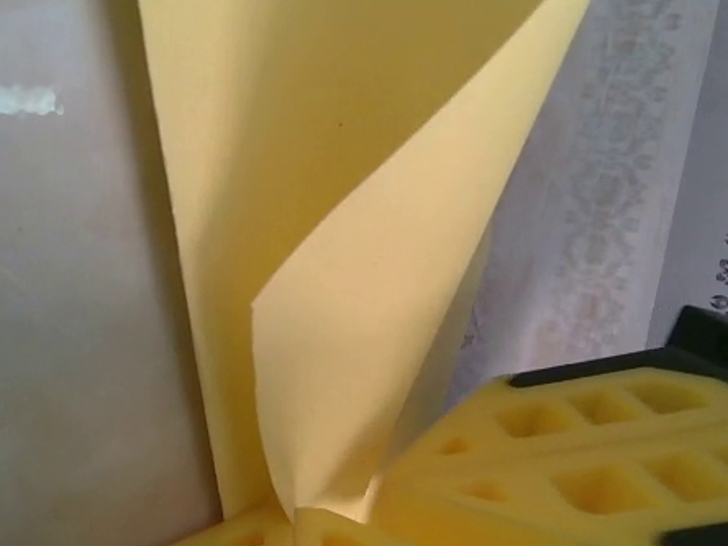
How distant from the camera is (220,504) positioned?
86 mm

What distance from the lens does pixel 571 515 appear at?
0.08m

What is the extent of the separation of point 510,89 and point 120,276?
50 mm

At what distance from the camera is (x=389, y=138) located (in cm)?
7.2

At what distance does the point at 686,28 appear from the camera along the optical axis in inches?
14.79

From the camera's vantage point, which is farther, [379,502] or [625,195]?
[625,195]

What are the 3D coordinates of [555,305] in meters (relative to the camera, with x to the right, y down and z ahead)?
(0.067, 0.012, 0.236)

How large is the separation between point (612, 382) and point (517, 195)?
0.08 meters

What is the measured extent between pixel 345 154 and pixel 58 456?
0.04m

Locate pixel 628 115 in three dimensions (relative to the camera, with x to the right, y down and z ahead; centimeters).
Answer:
(10.9, -6.5, 28.5)

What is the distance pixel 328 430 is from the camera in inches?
3.13

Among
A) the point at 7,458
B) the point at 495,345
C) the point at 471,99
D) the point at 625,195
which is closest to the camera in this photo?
the point at 7,458

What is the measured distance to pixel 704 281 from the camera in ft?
2.05

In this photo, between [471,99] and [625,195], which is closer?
[471,99]

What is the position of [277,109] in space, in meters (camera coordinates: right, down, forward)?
(-0.009, -0.018, 0.070)

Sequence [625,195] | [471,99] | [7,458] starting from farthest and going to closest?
[625,195] → [471,99] → [7,458]

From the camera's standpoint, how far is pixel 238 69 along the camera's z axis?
2.58 inches

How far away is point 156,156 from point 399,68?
2.9cm

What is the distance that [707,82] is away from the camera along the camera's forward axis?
1.919 feet

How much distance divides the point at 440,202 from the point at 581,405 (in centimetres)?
4.5

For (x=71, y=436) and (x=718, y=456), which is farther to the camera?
(x=718, y=456)

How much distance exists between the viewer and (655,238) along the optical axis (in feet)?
1.50

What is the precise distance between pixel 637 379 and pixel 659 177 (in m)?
0.35
